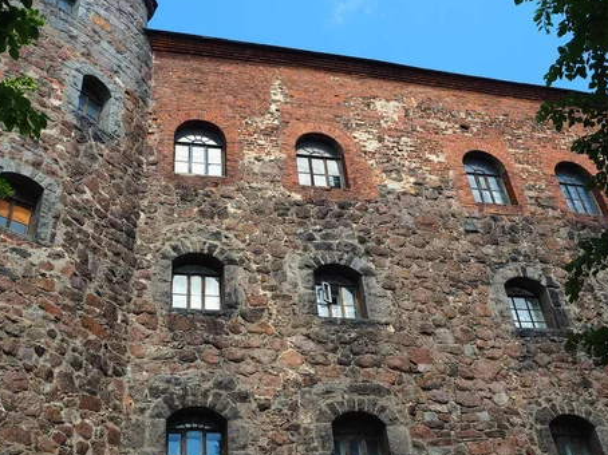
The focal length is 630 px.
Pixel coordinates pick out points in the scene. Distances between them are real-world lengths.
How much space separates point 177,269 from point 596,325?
7.76 metres

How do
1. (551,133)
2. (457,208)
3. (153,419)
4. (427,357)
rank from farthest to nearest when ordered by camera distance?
1. (551,133)
2. (457,208)
3. (427,357)
4. (153,419)

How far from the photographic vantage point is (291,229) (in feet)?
37.3

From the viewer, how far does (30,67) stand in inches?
398

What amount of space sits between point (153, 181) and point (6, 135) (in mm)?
2861

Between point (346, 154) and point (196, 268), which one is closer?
point (196, 268)

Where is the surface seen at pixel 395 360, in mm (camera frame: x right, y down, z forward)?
(1483, 2161, 10209)

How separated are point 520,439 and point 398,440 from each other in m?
2.06

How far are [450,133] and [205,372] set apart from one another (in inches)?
313

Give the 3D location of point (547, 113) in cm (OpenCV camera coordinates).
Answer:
(293, -138, 774)

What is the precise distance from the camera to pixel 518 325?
11.6 m

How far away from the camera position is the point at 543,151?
14.6 m

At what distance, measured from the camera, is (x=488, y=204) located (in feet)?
42.9

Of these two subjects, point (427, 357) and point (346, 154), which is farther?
point (346, 154)

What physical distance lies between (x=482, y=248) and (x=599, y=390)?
316 cm

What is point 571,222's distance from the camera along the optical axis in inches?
527

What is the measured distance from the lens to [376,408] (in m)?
9.56

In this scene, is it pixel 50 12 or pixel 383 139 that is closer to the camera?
pixel 50 12

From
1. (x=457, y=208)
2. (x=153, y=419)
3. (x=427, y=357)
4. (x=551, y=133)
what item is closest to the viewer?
(x=153, y=419)

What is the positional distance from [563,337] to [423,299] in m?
2.61

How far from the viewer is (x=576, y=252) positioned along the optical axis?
42.3 feet

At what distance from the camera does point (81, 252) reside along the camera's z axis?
9044 millimetres

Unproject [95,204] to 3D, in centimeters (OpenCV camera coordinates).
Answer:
(-329, -37, 978)
